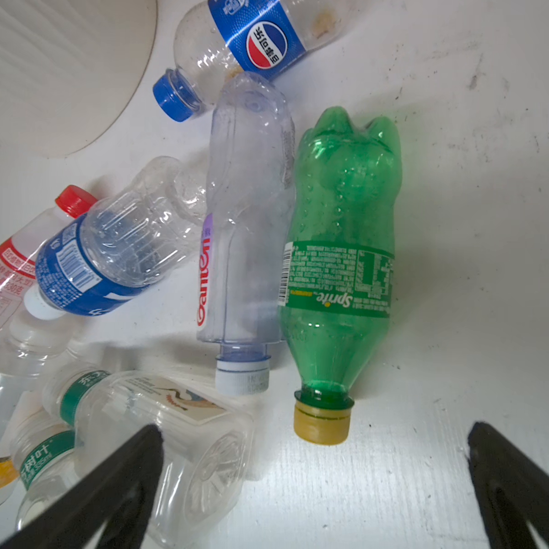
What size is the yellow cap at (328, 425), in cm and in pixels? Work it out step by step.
True span ≈ 2.8 cm
Edge pixels: (293, 420), (348, 428)
Span in the image = √((348 - 293)² + (428 - 420)²) = 56 px
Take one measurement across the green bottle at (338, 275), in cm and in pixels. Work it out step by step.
True span ≈ 5.4 cm
Edge pixels: (283, 271), (391, 280)
Span in the image = √((391 - 283)² + (280 - 271)²) = 108 px
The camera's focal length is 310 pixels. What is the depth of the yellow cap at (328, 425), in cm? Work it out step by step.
Depth = focal length · true span / span in the image = 310 · 2.8 / 56 = 15.5 cm
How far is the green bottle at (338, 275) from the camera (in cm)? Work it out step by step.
Depth = focal length · true span / span in the image = 310 · 5.4 / 108 = 15.5 cm
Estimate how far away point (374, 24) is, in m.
0.215
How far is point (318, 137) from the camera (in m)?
0.158
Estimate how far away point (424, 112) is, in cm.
19.6
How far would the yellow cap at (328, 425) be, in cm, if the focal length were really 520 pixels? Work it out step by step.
Depth = focal length · true span / span in the image = 520 · 2.8 / 56 = 26.0 cm
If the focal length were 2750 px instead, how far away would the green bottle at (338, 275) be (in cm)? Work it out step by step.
Depth = focal length · true span / span in the image = 2750 · 5.4 / 108 = 137.5 cm
